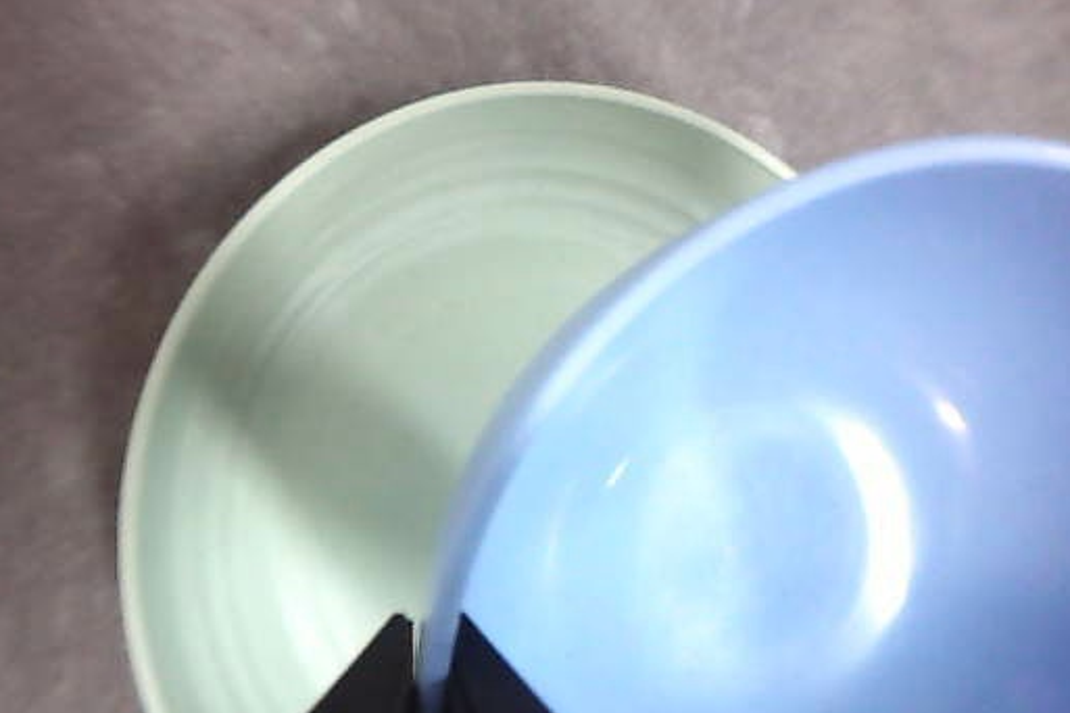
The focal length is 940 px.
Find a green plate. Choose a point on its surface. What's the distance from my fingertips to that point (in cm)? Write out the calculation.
Where the fingertips would meet: at (438, 641), depth: about 12.3 cm
Green plate: at (347, 340), depth: about 22.2 cm
Forward = object depth - fingertip depth = 22.2 - 12.3 = 9.9 cm
Right of the fingertips: about -2.1 cm
Down from the fingertips: about -4.7 cm
Distance = sqrt(forward^2 + right^2 + down^2) = sqrt(9.9^2 + (-2.1)^2 + (-4.7)^2) = 11.2 cm
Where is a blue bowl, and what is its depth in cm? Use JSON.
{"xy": [764, 536], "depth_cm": 16.0}
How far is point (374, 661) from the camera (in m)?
0.106
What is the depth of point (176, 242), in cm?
21.9
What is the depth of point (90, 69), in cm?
21.7
